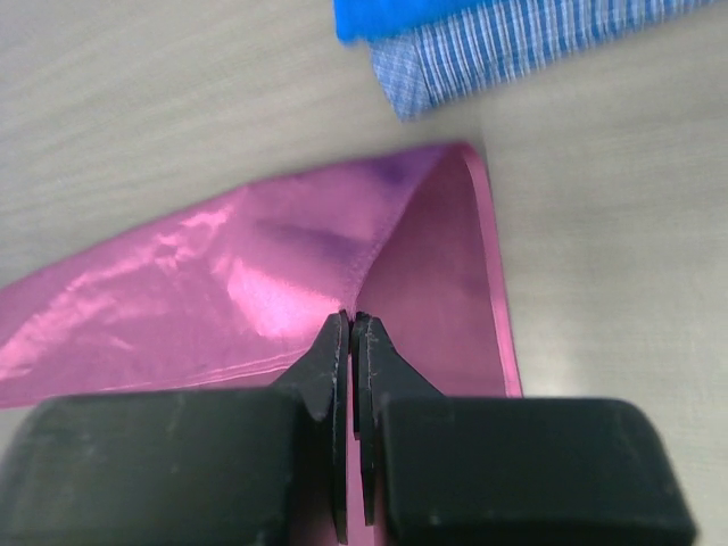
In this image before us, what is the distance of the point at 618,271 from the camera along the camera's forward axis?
8.57 inches

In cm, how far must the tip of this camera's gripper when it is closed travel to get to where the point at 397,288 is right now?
11.3

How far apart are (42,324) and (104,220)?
0.13 m

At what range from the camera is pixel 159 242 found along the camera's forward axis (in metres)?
0.36

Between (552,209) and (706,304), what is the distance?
0.08 meters

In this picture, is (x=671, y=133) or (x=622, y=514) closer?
(x=622, y=514)

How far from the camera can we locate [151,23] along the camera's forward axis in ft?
1.17

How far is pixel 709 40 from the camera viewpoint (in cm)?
19.4

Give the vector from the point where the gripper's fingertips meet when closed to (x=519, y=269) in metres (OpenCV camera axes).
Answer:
(0.085, -0.020, 0.090)

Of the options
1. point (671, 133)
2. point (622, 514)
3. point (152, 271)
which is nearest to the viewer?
point (622, 514)

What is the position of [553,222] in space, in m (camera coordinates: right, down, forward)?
(0.097, -0.026, 0.229)

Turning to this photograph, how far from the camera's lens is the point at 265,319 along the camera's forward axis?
0.31 meters

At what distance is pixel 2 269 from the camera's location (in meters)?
0.50

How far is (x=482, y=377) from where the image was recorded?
0.821 feet

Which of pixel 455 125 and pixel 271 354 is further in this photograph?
pixel 271 354

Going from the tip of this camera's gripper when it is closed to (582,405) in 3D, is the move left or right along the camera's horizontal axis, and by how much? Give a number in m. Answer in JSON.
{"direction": "right", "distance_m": 0.019}

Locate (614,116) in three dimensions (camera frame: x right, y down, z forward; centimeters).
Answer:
(12.0, -7.5, 21.3)

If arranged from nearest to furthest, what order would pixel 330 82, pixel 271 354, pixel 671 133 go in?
pixel 671 133 → pixel 330 82 → pixel 271 354

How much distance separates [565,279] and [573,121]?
8.0cm

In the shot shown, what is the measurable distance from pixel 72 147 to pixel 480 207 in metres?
0.39

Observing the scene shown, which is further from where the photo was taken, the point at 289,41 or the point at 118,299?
the point at 118,299

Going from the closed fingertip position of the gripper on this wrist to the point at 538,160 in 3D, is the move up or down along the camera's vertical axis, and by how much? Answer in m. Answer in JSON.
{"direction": "up", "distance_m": 0.076}

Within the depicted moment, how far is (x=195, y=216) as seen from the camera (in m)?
0.34

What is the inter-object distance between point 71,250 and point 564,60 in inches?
17.71

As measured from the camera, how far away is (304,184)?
293 millimetres

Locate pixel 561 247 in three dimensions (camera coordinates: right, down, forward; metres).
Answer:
(0.101, -0.013, 0.229)

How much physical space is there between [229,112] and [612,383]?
0.30 meters
